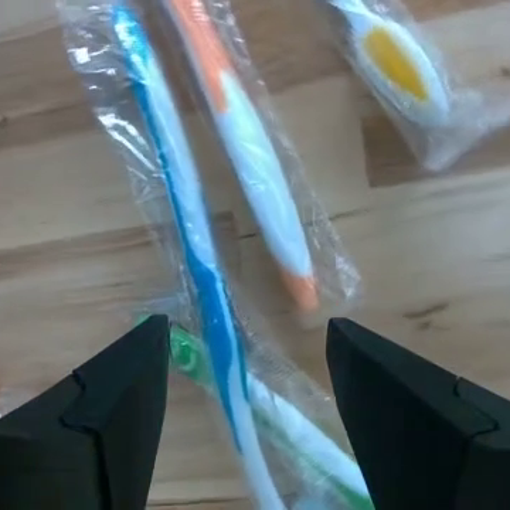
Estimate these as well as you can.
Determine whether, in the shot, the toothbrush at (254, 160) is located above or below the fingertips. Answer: The toothbrush at (254, 160) appears above the fingertips in the shot.
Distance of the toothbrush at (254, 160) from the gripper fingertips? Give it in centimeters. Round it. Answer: It measures 5 centimeters.
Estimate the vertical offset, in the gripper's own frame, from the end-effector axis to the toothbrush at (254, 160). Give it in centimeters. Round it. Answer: Move 4 centimeters up.
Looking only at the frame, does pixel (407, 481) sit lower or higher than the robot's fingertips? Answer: In the frame, pixel (407, 481) appears lower than the robot's fingertips.
